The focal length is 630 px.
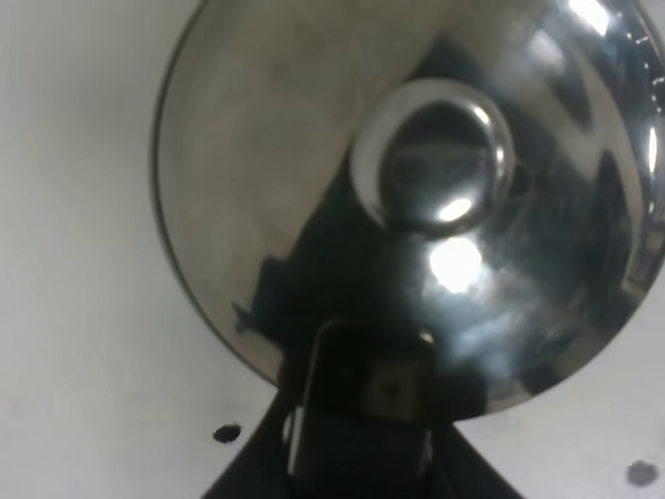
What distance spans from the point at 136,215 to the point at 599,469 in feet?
0.725

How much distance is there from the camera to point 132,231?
27.8 centimetres

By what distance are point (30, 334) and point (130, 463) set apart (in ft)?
0.239

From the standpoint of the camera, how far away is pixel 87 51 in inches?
10.20

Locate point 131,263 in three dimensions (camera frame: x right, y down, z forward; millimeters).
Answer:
(-91, 4, 279)

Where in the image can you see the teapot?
(434,157)

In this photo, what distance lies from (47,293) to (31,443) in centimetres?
6.8

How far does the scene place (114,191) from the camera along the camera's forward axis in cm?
27.5

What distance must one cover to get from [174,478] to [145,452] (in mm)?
17

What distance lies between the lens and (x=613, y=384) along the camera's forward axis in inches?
10.10

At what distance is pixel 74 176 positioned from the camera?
27.3 cm

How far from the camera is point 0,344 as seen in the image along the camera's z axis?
286 millimetres

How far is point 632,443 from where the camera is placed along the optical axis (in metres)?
0.257

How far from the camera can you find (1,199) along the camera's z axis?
274 millimetres

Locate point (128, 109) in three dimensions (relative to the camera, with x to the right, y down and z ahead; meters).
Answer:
(-0.088, -0.060, 0.265)
